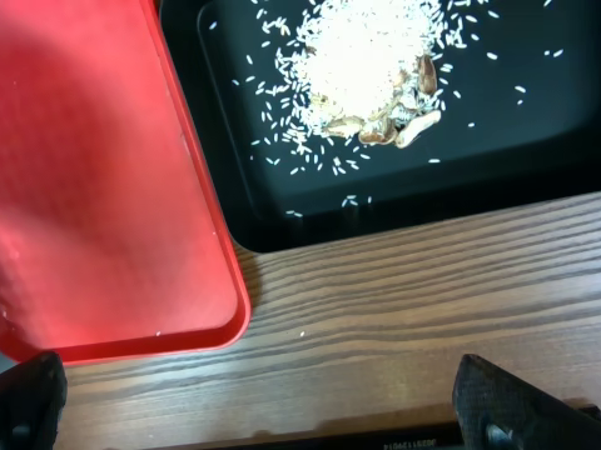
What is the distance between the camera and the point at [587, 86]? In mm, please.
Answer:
267 mm
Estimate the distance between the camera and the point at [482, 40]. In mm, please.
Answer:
263 mm
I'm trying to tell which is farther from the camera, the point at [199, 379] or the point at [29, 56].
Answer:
The point at [199, 379]
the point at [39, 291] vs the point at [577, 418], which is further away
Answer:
The point at [39, 291]
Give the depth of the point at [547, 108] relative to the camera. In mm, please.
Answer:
274 mm
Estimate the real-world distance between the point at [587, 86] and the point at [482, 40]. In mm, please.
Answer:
70 mm
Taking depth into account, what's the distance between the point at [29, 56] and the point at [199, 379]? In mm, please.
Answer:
326 mm
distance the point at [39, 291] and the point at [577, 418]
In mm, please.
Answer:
440 mm
